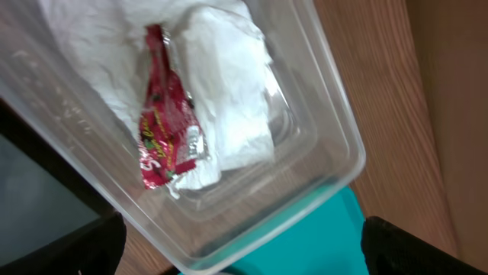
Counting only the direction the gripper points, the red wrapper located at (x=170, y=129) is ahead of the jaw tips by 0.12 meters.
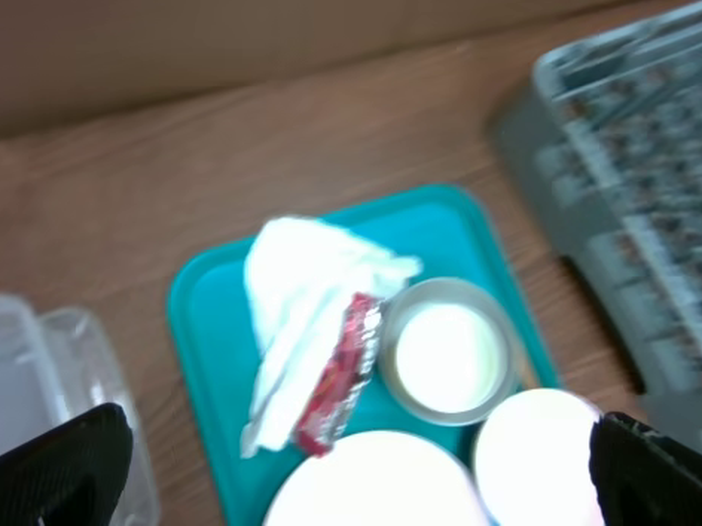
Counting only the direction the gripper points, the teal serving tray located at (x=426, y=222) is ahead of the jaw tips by 0.37 meters.
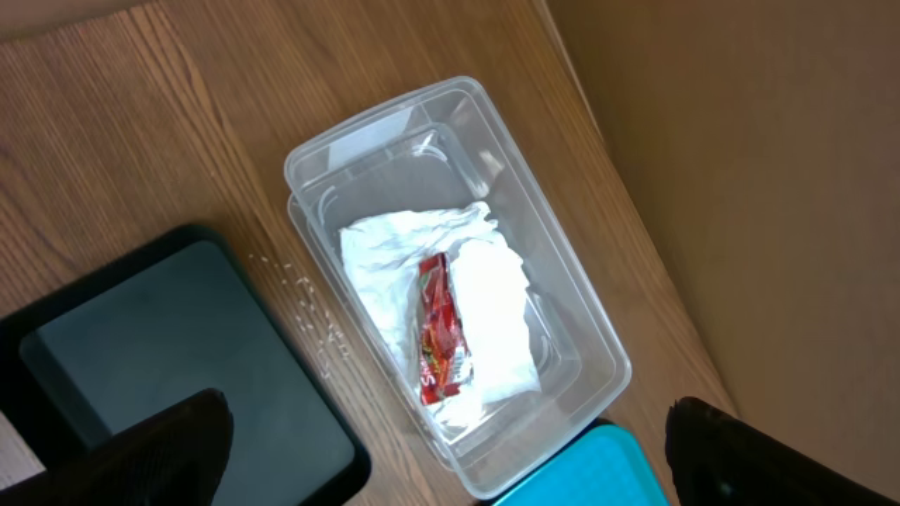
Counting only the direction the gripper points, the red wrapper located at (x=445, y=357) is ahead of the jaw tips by 0.26 meters.
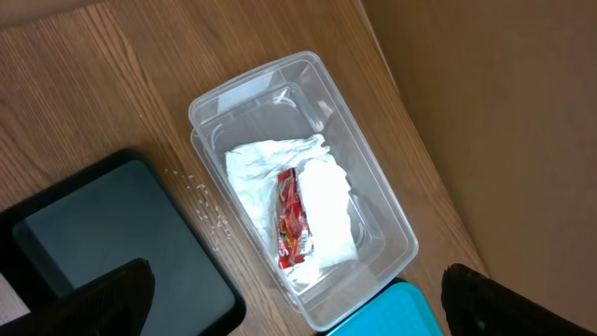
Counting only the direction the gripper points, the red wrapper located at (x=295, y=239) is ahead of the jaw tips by 0.26 meters.
